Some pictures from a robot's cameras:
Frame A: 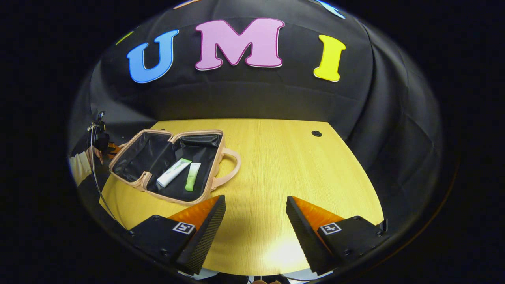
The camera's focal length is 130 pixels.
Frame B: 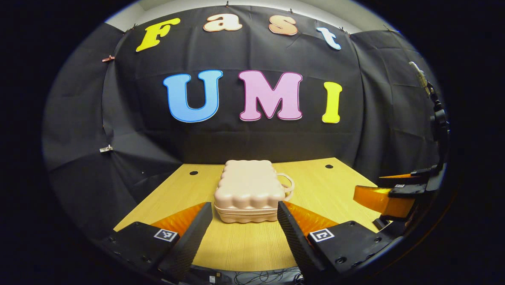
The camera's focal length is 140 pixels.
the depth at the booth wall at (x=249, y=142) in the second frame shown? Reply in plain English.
Relative to the camera, the booth wall at (x=249, y=142) in the second frame shown sits at a depth of 75.7 cm.
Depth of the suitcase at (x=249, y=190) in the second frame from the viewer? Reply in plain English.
The distance from the camera to the suitcase at (x=249, y=190) in the second frame is 39.6 cm.
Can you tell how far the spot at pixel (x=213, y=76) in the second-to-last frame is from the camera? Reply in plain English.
The spot at pixel (x=213, y=76) in the second-to-last frame lies at roughly 45.1 cm from the camera.
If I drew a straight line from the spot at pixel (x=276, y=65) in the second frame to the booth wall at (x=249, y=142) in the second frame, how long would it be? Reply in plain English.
The segment joining the spot at pixel (x=276, y=65) in the second frame and the booth wall at (x=249, y=142) in the second frame has a length of 49.7 cm.
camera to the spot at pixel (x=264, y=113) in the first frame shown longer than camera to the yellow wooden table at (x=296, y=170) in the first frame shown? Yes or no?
Yes
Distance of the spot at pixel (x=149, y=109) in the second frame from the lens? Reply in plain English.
The distance from the camera to the spot at pixel (x=149, y=109) in the second frame is 60.4 cm.
